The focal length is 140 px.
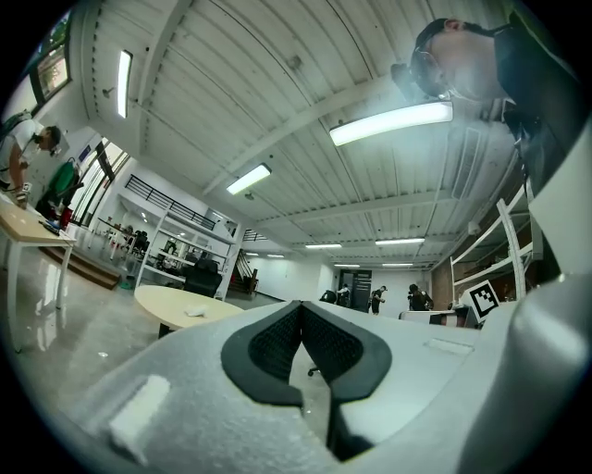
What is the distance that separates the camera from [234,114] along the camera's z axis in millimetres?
1414

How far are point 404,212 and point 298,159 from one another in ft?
8.041

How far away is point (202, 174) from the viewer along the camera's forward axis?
8.819 feet

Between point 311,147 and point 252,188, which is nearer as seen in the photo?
point 311,147

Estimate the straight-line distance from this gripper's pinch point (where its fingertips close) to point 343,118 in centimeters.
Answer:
186.8

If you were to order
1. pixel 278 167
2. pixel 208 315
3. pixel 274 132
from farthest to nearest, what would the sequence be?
pixel 278 167
pixel 274 132
pixel 208 315

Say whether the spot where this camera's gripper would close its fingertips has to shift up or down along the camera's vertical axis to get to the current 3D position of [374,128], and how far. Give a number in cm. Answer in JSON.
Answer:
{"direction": "up", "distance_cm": 102.8}

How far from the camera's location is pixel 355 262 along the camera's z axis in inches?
218.47

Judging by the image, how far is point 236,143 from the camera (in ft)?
6.167

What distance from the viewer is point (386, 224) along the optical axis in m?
3.170

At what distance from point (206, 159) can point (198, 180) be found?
3.301 feet

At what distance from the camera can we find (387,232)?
354.8 cm

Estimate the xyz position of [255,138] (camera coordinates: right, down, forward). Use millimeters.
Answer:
(-614, -1374, 1754)

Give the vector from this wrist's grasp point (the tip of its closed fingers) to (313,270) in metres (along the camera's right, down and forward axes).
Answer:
(0.572, 1.413, 5.191)

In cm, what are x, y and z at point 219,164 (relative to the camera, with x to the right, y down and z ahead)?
(-152.5, -133.9, 235.0)

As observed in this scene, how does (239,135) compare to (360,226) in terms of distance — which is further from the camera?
(360,226)

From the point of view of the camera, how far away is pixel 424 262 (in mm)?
4305

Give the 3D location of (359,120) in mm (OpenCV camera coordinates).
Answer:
(556, -1023, 1009)

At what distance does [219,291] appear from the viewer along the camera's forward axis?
333.5 centimetres

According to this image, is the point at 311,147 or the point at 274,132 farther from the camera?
the point at 311,147

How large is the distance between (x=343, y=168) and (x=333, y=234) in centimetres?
260.3

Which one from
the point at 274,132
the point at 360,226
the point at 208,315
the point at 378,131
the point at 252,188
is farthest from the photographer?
the point at 360,226

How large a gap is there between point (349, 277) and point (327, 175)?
5240 mm

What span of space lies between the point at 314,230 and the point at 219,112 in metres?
3.652

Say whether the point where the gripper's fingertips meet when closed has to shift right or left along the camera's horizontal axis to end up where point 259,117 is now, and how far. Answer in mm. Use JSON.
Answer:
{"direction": "left", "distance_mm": 501}

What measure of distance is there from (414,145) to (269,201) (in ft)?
9.955

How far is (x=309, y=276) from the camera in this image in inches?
208.95
